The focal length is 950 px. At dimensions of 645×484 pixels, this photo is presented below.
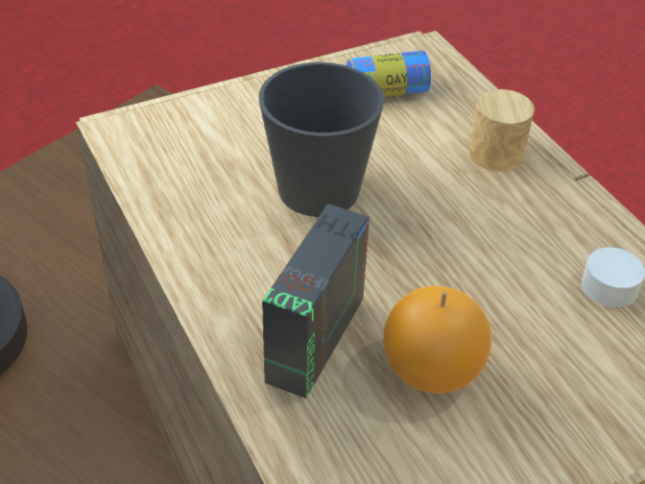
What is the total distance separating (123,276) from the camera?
744mm

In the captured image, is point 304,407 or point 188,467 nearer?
point 304,407

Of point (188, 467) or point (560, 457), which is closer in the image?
point (560, 457)

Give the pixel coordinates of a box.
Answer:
(314, 300)

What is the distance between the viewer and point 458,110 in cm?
74.9

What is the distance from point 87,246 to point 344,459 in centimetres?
53.9

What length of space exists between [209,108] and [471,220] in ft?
0.746

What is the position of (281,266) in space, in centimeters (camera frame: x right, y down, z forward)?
(-2.6, 1.6, 62.1)

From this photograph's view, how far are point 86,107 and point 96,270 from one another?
1.352 metres

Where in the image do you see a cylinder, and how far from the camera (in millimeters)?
(501, 130), 670 millimeters

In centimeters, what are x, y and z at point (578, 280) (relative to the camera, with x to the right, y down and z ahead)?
(16.6, 2.5, 61.8)

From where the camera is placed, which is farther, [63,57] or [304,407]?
[63,57]

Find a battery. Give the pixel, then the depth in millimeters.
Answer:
[396, 71], 737 millimeters

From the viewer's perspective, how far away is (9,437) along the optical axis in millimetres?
812

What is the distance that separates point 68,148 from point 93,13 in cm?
154.0

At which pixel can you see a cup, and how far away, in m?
(320, 156), 0.607 m

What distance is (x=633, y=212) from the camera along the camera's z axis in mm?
2004

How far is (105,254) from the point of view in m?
0.802

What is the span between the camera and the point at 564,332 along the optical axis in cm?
58.6

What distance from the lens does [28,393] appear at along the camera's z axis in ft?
2.774

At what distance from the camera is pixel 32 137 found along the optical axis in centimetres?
213.7
